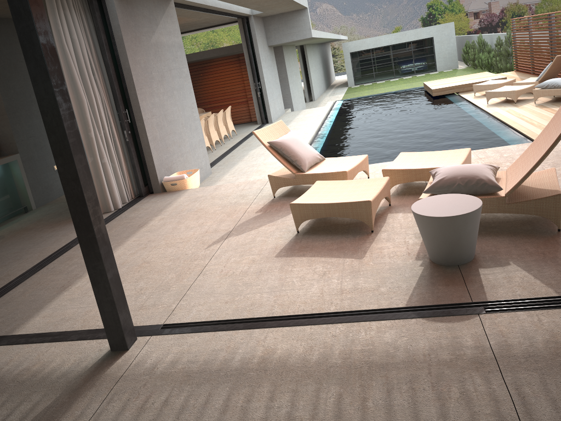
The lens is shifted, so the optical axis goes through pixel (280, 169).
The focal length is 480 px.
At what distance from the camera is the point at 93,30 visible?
6.66 m

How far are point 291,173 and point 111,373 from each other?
11.2ft

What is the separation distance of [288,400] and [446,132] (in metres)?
7.65

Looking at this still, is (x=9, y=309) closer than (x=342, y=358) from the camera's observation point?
No

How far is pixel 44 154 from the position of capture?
26.2ft

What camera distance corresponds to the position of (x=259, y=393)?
2390 mm

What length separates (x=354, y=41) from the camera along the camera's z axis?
30.5 meters

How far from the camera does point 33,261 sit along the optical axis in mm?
5069

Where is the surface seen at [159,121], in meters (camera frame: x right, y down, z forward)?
(-1.86, -0.74, 7.41)

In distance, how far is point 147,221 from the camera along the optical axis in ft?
19.1

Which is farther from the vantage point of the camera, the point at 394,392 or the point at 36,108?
the point at 36,108

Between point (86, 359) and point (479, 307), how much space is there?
7.80 feet

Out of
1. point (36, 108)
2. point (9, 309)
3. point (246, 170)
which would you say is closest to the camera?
point (9, 309)

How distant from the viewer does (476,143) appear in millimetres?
7826

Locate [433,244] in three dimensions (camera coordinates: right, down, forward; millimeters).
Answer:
(1054, 517, 3343)

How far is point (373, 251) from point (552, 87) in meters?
8.07

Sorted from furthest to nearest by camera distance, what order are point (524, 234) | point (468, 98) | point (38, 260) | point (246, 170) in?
point (468, 98)
point (246, 170)
point (38, 260)
point (524, 234)

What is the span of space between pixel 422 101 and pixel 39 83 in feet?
40.2

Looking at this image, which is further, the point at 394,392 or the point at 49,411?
the point at 49,411

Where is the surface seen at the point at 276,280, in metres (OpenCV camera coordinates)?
(-0.03, 0.83, 3.62)

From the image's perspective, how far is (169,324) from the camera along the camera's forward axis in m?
3.24

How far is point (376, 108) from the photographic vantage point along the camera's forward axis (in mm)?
13917

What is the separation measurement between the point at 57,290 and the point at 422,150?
19.4 ft
